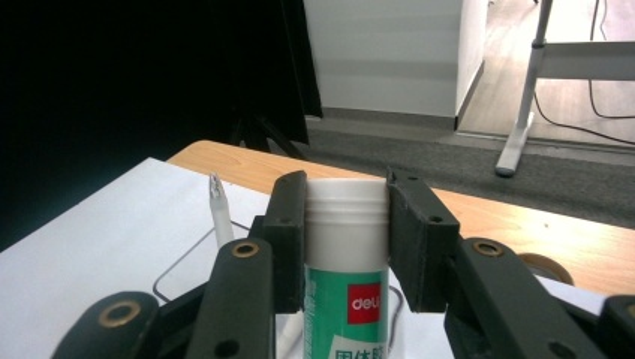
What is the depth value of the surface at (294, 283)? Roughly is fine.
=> about 7 cm
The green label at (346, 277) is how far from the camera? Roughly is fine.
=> about 9 cm
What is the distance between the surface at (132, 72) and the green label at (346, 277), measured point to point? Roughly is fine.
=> about 107 cm
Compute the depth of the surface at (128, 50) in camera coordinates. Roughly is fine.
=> about 93 cm
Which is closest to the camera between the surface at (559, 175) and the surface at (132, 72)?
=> the surface at (132, 72)
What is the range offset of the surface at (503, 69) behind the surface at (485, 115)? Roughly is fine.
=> about 38 cm
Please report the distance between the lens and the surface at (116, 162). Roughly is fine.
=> about 93 cm
